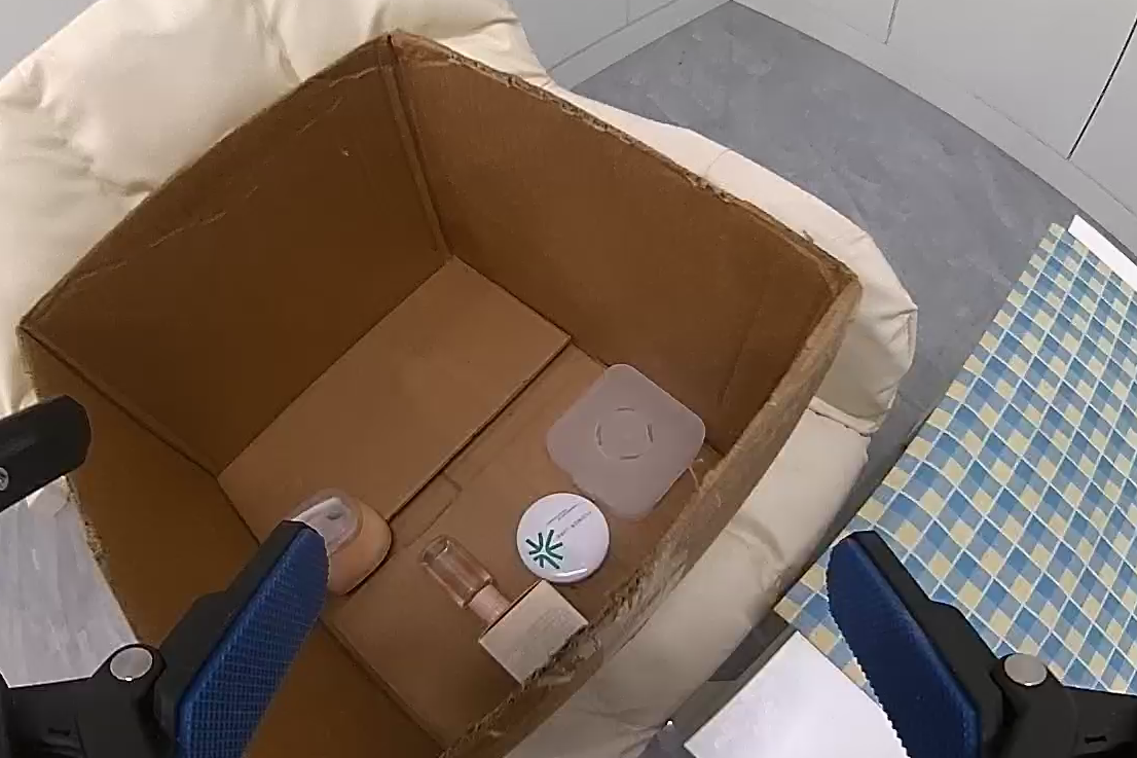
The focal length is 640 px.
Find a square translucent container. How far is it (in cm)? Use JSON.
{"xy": [625, 441], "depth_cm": 39.7}
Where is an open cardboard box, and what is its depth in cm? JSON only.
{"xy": [592, 138], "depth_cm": 28.0}
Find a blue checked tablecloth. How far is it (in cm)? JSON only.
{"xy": [1086, 426], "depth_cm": 34.8}
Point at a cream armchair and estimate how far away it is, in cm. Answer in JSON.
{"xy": [243, 14], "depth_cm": 36.8}
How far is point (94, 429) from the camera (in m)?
0.257
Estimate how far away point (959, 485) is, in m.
0.342
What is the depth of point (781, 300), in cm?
26.4
